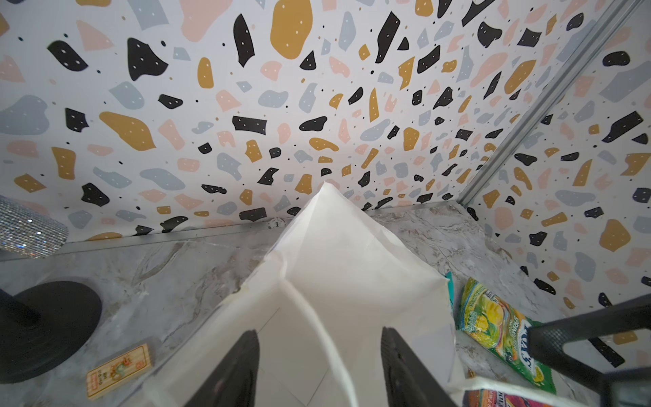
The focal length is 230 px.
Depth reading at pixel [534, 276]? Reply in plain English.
Pixel [534, 276] lies at roughly 60.8 centimeters from the camera.
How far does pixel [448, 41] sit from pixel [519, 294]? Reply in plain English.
A string stretched from pixel [519, 294] to pixel [448, 41] would measure 52.3 centimeters.
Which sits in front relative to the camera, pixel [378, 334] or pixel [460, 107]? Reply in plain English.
When pixel [378, 334] and pixel [460, 107] are compared by distance to the camera, the closer is pixel [378, 334].
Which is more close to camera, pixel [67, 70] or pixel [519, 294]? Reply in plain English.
Between pixel [67, 70] and pixel [519, 294], the one that comes first in depth is pixel [67, 70].
